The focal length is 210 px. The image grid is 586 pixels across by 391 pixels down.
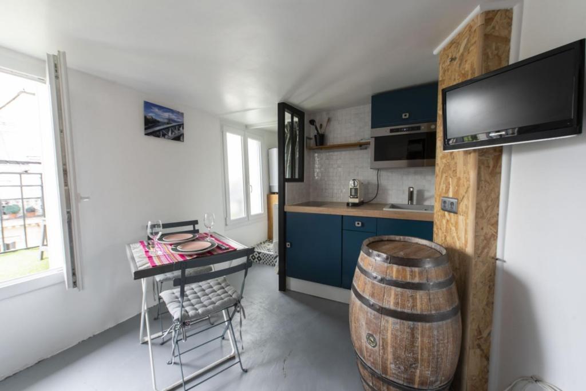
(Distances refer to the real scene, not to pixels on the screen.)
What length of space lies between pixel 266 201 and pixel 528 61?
11.7 ft

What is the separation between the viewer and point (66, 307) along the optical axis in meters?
1.68

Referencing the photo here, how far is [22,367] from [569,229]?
3231mm

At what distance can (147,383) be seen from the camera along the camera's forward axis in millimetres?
1372

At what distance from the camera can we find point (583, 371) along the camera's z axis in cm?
81

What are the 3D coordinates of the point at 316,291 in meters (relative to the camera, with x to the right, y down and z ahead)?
(0.27, 1.11, 2.46)

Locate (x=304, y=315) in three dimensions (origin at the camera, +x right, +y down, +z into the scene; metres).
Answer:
(0.12, 1.19, 2.11)

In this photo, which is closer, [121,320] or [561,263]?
[561,263]

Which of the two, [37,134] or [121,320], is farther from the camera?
[121,320]

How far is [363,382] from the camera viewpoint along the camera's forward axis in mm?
1162

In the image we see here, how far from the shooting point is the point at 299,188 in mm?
2803

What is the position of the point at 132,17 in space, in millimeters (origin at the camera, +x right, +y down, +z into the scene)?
(-866, -960, 1146)

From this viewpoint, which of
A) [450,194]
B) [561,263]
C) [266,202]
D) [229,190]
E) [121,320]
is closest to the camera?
[561,263]

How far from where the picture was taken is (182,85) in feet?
6.60

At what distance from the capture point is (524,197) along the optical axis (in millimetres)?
1037

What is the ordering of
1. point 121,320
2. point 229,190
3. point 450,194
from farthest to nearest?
point 229,190, point 121,320, point 450,194

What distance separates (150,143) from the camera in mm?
2209

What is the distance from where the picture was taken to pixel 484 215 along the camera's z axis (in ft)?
3.78

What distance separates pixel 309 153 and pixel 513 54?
208 cm

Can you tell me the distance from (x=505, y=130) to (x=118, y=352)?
9.27 feet

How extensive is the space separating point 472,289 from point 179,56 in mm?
2379

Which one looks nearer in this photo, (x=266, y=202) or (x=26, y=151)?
(x=26, y=151)

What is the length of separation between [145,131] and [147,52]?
0.90 meters
